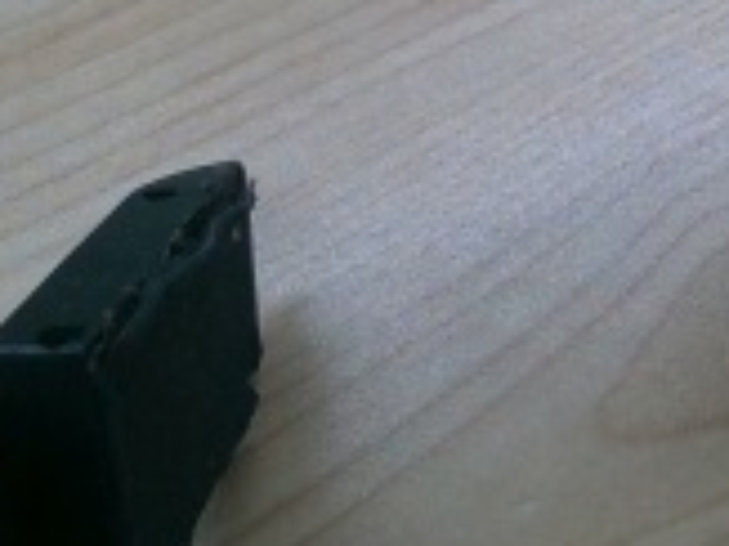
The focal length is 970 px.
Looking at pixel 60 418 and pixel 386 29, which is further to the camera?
pixel 386 29

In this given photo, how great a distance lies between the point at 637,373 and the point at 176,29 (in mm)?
73

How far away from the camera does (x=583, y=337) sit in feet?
0.343

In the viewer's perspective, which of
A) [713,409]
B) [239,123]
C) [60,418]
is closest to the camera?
[60,418]

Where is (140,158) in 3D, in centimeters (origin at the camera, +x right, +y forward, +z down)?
(-2.6, 11.9, -1.4)

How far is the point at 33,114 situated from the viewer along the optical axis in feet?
0.406

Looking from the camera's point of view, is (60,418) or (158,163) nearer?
(60,418)

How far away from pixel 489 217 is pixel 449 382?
0.020m

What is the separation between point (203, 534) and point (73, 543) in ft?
0.100

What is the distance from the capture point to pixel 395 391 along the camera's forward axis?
104mm

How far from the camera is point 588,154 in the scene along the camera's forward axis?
11.4cm

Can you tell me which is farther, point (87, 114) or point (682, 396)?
point (87, 114)

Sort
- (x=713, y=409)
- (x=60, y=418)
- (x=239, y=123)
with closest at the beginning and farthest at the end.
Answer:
(x=60, y=418) → (x=713, y=409) → (x=239, y=123)

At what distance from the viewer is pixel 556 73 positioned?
11.9cm

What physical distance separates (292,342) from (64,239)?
30 mm

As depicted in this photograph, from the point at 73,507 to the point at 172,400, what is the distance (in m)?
0.010

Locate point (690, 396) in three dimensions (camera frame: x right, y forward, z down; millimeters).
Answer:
(34, 101, 13)

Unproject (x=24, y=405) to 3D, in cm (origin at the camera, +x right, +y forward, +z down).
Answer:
(-2.2, 6.7, 0.8)

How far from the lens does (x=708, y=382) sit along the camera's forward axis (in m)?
0.101

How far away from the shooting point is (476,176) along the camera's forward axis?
0.114m

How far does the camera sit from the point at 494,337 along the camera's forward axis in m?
0.106

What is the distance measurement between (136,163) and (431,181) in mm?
35

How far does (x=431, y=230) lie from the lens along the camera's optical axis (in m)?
0.112
